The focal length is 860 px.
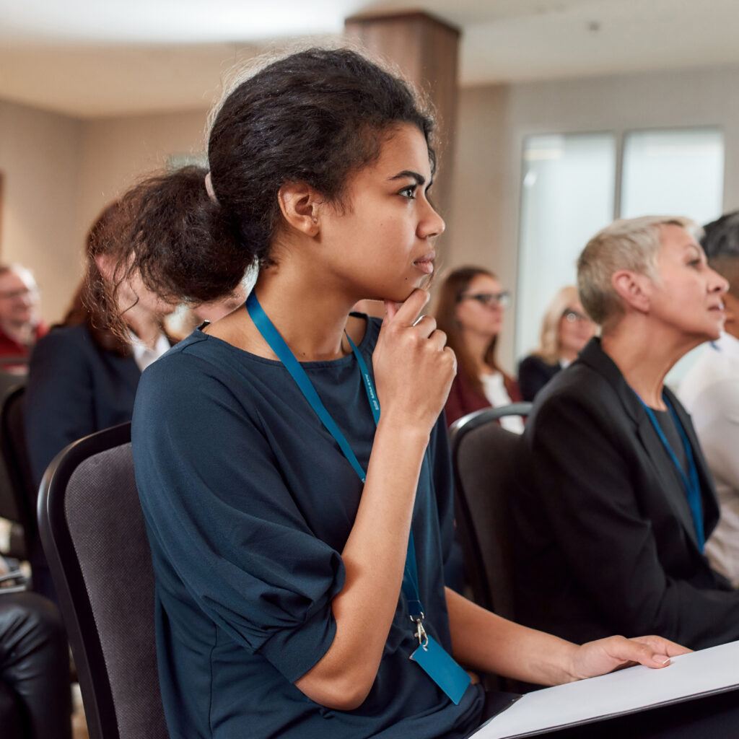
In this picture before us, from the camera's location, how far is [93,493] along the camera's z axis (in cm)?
104

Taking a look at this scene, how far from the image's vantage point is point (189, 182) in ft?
3.82

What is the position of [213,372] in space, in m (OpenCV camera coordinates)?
(-0.18, 0.00, 0.98)

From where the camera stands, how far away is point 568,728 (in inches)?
34.1

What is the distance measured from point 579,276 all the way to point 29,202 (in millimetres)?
8645

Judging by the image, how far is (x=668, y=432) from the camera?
5.78 ft

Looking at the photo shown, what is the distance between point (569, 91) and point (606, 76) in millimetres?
331

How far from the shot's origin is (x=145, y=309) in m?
1.34

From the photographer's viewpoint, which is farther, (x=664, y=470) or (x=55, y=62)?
(x=55, y=62)

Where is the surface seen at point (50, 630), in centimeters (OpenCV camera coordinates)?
(-61, 50, 164)

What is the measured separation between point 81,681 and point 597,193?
7.15 metres

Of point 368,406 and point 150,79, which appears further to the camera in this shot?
point 150,79

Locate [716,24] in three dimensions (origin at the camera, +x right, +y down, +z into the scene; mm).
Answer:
(2442, -2422, 6031)

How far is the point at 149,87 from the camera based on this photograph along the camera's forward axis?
8414 mm

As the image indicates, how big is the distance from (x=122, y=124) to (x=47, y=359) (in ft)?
26.4

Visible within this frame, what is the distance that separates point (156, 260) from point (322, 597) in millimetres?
516

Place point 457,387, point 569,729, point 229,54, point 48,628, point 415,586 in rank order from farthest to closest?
point 229,54 → point 457,387 → point 48,628 → point 415,586 → point 569,729

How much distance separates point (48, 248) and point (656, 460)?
29.7 feet

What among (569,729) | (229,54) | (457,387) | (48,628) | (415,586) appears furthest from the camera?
(229,54)

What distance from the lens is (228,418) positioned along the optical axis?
954 mm

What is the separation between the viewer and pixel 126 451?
1.12 metres

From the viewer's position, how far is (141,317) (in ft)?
5.28

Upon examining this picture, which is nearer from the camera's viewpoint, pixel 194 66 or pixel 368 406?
pixel 368 406
